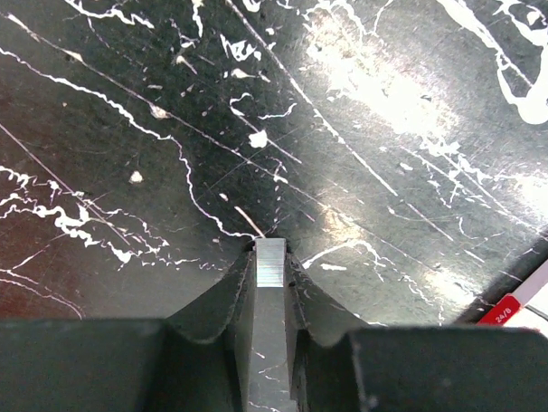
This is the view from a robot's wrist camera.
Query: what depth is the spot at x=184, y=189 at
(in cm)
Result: 13.7
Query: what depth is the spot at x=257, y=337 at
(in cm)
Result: 17.1
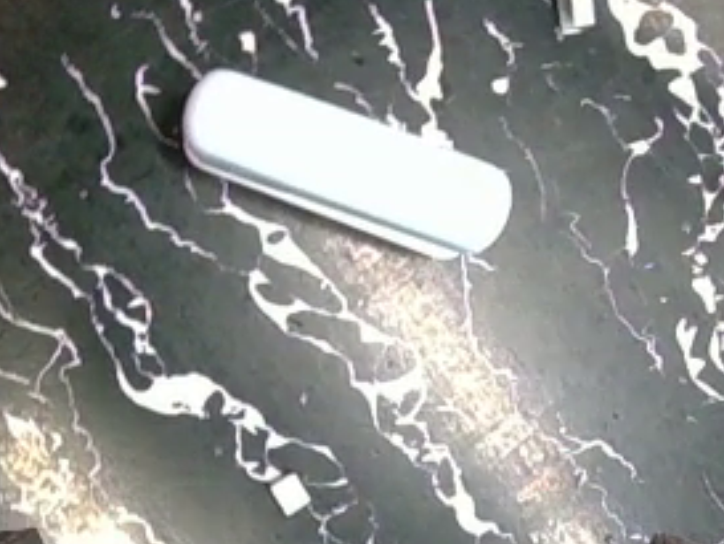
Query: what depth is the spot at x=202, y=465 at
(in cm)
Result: 36.0
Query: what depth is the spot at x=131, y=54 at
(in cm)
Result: 35.7
